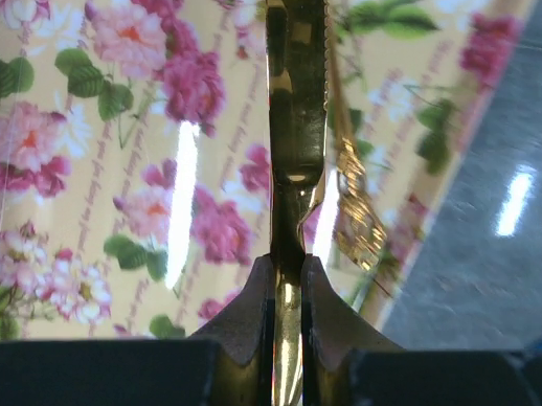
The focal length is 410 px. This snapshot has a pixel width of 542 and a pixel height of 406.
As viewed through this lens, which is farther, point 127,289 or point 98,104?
point 127,289

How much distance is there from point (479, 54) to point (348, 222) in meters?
0.100

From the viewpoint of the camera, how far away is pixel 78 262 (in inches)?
8.59

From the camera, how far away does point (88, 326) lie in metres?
0.231

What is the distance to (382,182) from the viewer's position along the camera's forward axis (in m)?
0.206

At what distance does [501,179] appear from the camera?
0.209m

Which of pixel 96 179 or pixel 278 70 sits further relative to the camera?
pixel 96 179

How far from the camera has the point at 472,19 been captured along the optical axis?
0.183 m

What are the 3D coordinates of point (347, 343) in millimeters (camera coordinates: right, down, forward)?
(15, 27, 77)

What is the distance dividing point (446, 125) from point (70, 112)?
177 mm

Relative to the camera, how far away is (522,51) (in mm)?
190

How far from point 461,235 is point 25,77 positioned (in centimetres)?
23.0

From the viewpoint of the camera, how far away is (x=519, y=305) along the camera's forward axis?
233mm

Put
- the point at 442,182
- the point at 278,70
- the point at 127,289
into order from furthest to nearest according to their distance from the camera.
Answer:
the point at 127,289
the point at 442,182
the point at 278,70

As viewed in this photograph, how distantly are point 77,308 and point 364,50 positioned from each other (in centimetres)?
19.9

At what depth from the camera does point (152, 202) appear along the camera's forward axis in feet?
0.682

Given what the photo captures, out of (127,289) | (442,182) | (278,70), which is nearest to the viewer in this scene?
(278,70)

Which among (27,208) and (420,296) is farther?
(420,296)

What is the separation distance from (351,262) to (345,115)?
0.078 meters

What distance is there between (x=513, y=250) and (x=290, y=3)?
18.8cm

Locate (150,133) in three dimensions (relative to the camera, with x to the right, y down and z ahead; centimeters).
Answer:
(-5.7, -3.3, 19.8)

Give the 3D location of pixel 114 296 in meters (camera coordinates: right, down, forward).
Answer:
(-0.084, 0.051, 0.224)

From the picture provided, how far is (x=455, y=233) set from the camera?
219mm
